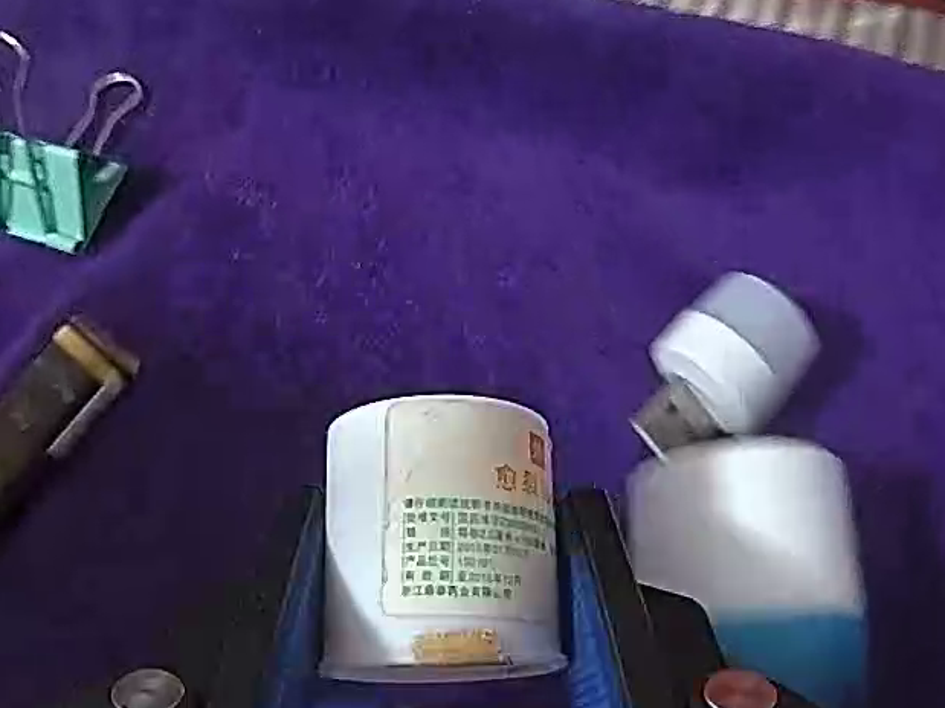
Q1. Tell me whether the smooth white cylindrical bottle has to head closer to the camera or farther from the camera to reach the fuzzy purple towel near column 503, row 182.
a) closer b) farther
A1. b) farther

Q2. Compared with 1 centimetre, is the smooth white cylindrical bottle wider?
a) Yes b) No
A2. a) Yes

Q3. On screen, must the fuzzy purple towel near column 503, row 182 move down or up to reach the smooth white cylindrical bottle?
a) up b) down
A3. b) down

